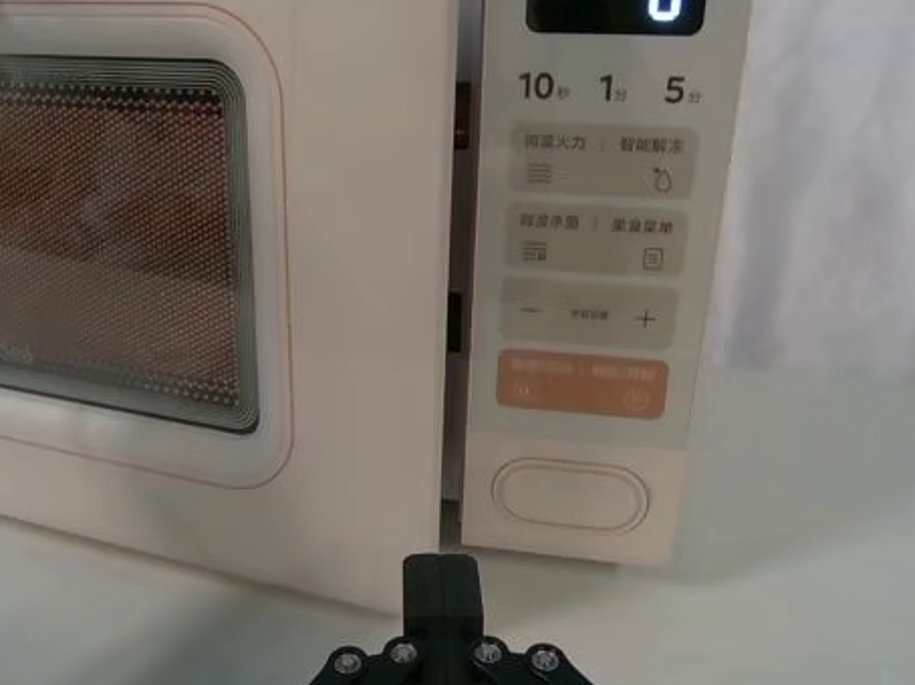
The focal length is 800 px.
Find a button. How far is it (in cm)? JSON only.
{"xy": [571, 496], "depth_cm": 29.5}
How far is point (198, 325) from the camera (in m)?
0.257
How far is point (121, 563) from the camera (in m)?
0.316
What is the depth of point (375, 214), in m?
0.221
